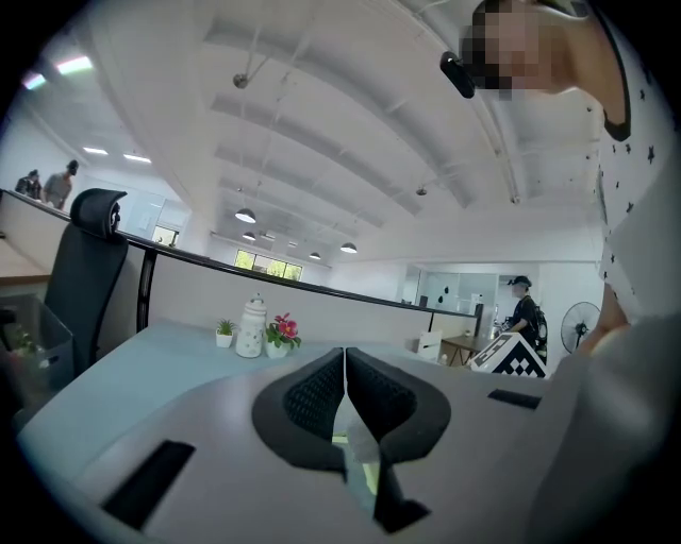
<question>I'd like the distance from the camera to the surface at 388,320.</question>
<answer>The camera is 97.3 centimeters from the surface at 388,320.</answer>
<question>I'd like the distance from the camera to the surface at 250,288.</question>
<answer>The camera is 57.5 centimeters from the surface at 250,288.</answer>
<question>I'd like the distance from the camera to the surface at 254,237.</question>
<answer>The camera is 510.8 centimeters from the surface at 254,237.</answer>
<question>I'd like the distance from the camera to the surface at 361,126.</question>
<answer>The camera is 218.3 centimeters from the surface at 361,126.</answer>
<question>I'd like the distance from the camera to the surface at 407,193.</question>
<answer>The camera is 374.5 centimeters from the surface at 407,193.</answer>
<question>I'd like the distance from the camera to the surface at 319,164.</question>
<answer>The camera is 323.4 centimeters from the surface at 319,164.</answer>
